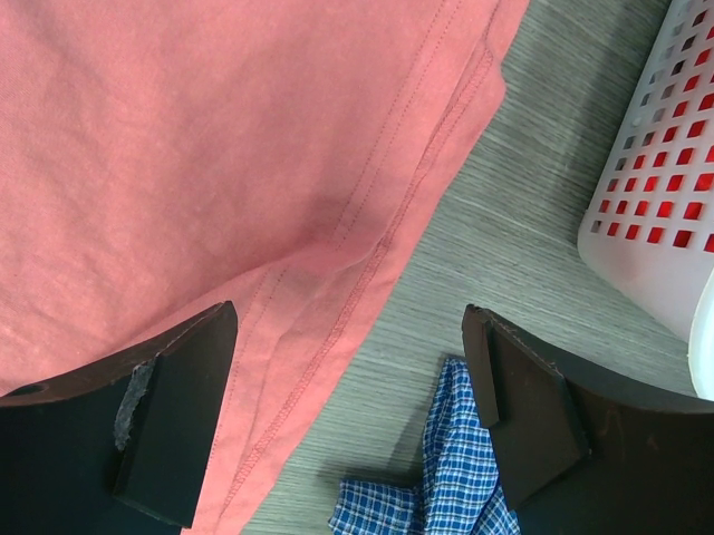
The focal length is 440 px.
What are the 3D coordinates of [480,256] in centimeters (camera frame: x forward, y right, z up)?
(22.3, 6.2, 0.5)

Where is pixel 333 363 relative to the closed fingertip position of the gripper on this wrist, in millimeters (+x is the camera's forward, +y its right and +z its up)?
(63, -10, -29)

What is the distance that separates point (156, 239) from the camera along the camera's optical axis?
17.8 centimetres

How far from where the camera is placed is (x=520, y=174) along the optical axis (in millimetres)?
218

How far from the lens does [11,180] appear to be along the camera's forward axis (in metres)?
0.16

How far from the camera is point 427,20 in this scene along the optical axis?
0.18m

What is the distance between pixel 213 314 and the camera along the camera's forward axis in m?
0.13

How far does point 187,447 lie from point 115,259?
3.88 inches

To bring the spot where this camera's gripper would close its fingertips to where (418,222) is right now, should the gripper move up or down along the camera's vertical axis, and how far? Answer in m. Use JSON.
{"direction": "up", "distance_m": 0.039}

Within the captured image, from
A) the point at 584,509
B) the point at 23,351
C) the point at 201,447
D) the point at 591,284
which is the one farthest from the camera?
the point at 591,284

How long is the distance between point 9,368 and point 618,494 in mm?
210

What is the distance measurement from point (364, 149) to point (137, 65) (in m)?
0.09

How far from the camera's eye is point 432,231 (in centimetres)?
21.3

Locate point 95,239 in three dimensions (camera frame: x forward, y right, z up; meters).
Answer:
(0.172, -0.104, 0.011)

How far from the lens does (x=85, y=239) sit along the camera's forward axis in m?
0.17

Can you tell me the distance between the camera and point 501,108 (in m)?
0.21

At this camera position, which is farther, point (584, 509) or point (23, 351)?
point (23, 351)

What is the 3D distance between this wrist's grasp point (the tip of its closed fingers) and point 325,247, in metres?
0.05

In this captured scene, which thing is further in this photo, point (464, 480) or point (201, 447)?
point (464, 480)

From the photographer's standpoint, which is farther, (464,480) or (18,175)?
(464,480)

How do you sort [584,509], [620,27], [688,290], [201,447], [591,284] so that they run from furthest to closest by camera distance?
[591,284] → [620,27] → [688,290] → [201,447] → [584,509]

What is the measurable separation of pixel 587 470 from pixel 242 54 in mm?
175

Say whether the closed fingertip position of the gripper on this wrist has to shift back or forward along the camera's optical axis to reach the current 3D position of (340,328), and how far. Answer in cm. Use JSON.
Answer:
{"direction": "forward", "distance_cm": 5.9}

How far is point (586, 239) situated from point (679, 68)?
8.2 cm

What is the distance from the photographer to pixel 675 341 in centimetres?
27.7

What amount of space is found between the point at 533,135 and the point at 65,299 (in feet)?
0.73

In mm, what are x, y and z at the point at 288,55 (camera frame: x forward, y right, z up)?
(176, -28, 86)
